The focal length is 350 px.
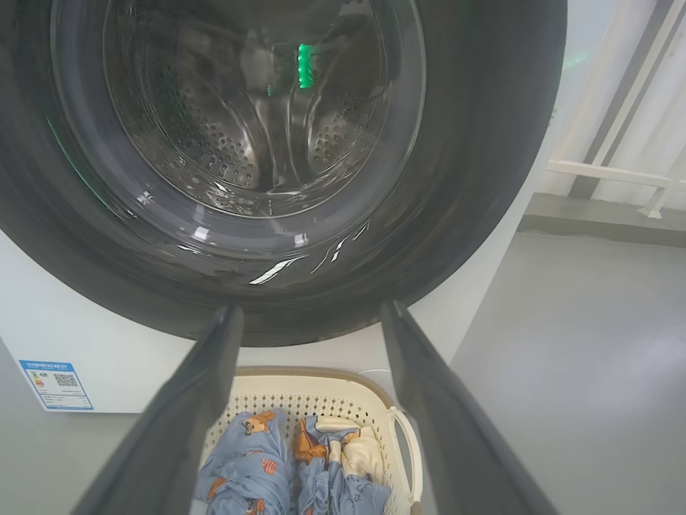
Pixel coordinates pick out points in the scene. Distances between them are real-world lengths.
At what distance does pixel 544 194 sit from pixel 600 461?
1.048m

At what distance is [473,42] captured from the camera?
0.778ft

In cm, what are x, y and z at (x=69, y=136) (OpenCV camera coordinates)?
(-22.2, -9.8, 26.3)

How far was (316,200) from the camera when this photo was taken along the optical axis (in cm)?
36.4

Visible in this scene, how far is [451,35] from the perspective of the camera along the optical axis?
23.9 centimetres

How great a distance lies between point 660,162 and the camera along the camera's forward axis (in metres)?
1.248

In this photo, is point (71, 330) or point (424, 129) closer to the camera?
point (424, 129)

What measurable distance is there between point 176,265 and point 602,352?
86.1 cm

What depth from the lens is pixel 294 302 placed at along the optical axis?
1.120ft

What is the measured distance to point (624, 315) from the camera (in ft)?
2.943

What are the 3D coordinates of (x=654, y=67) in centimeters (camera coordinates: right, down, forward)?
(95.8, -58.3, 106.4)

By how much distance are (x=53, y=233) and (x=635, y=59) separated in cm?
150.9

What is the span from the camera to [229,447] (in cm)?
42.8

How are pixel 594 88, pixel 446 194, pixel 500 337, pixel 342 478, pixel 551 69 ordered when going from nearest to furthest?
pixel 551 69 < pixel 446 194 < pixel 342 478 < pixel 500 337 < pixel 594 88

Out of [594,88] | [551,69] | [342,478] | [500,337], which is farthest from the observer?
[594,88]

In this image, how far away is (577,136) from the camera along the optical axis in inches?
47.41

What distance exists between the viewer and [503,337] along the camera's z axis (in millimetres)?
759

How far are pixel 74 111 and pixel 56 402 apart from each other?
388 millimetres

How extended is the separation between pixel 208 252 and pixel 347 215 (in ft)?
0.466

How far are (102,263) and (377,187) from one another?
0.259m

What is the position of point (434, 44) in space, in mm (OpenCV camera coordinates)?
(66, -152, 248)

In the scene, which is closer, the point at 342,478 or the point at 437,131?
the point at 437,131
